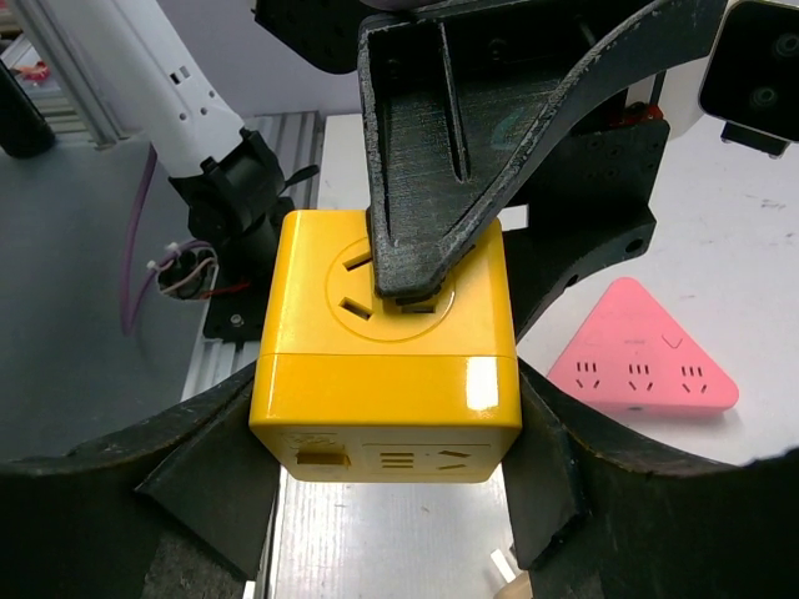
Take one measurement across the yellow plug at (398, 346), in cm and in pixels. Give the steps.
True span: about 5.7 cm
Opposite edges: (261, 346), (514, 346)
Apparent span = 514 - 261 = 253 px
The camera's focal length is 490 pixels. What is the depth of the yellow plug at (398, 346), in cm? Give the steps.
Distance = focal length * true span / apparent span = 490 * 5.7 / 253 = 11.0 cm
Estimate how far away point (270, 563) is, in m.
0.354
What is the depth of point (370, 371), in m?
0.106
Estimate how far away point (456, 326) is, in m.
0.112
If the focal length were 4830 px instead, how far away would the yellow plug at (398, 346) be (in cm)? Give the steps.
Distance = focal length * true span / apparent span = 4830 * 5.7 / 253 = 108.8 cm
